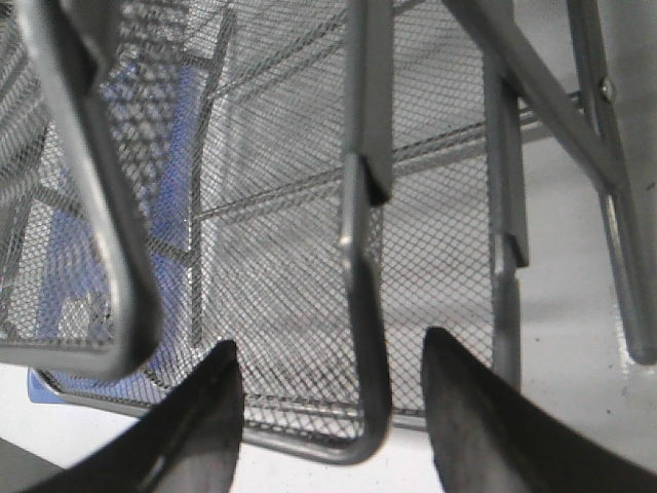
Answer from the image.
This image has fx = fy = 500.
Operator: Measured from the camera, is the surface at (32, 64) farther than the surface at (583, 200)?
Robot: No
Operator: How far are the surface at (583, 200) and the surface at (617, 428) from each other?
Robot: 3.2 inches
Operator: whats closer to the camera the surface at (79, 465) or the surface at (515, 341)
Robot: The surface at (79, 465)
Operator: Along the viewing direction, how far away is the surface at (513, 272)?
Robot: 5.4 inches
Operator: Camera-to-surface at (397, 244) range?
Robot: 9.8 inches
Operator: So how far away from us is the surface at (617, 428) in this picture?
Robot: 6.8 inches
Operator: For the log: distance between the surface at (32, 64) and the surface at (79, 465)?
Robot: 2.0 inches
